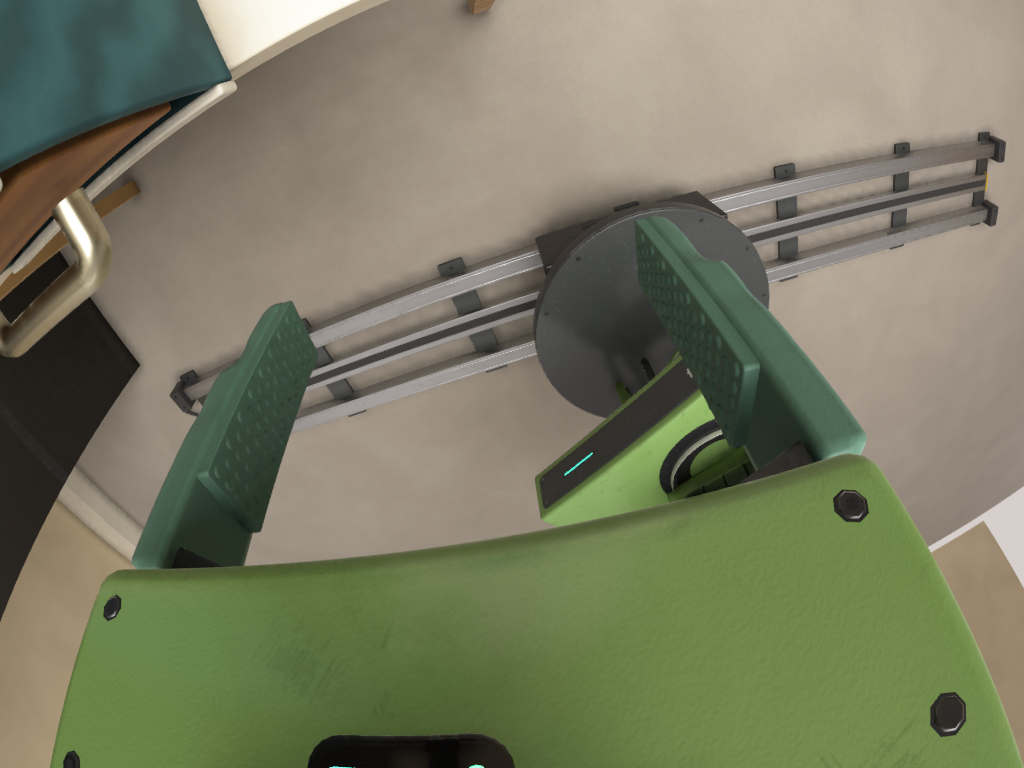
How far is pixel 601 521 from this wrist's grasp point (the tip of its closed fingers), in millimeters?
105

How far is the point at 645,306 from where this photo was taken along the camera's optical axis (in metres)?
0.886

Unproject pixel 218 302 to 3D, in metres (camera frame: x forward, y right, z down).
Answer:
(1.067, -0.734, -0.204)

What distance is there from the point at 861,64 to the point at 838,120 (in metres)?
0.166

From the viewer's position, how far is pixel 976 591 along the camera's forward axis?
7.779ft

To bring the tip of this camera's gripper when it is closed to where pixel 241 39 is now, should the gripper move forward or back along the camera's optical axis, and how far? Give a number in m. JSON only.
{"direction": "forward", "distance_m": 0.019}

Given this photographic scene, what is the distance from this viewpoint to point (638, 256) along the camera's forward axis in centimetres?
13.8

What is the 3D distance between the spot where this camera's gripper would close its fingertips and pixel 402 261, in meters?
0.980

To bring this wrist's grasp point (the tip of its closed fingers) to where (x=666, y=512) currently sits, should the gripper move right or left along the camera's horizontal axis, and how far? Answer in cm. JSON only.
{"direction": "right", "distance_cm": 3.0}

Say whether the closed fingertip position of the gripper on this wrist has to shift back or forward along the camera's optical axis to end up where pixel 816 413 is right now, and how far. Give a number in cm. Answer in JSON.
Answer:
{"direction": "back", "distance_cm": 7.6}

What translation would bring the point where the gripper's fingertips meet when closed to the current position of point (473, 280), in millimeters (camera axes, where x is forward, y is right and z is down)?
(923, -71, -200)

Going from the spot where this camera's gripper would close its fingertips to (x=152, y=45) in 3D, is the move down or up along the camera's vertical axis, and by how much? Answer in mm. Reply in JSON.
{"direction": "up", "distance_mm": 96}

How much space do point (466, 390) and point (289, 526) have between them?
941 mm

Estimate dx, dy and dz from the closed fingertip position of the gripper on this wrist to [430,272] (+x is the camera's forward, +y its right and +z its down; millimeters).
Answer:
(944, -171, -225)

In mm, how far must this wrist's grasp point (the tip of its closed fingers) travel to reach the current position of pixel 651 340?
847

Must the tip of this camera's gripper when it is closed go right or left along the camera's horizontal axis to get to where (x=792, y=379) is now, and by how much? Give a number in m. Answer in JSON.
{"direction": "right", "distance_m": 0.061}

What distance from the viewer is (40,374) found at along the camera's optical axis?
31.01 inches

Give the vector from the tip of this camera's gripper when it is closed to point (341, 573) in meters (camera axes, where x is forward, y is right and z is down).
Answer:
(-0.094, -0.005, 0.049)

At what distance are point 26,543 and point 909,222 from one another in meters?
2.376

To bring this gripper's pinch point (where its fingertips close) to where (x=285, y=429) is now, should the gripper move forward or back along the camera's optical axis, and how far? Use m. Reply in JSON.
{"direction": "back", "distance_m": 0.020}
